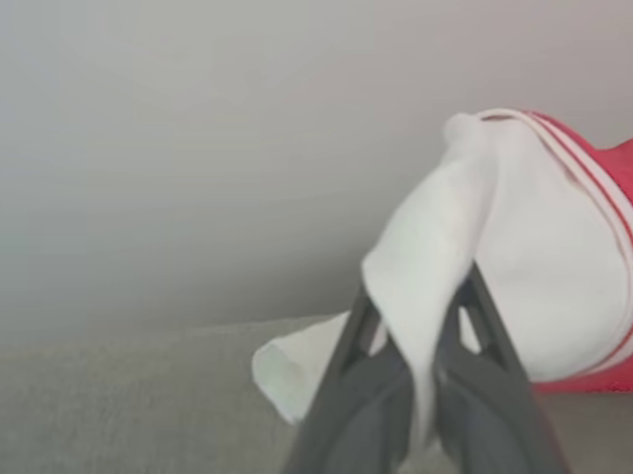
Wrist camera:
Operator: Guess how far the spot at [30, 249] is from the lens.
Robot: About 16.1 inches
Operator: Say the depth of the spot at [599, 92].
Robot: About 13.6 inches
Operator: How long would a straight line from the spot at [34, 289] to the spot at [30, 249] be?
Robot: About 1.3 inches
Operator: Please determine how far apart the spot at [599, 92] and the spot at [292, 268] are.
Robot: About 8.3 inches
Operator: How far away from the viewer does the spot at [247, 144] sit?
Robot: About 14.2 inches
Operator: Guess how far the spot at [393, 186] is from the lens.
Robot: About 15.0 inches
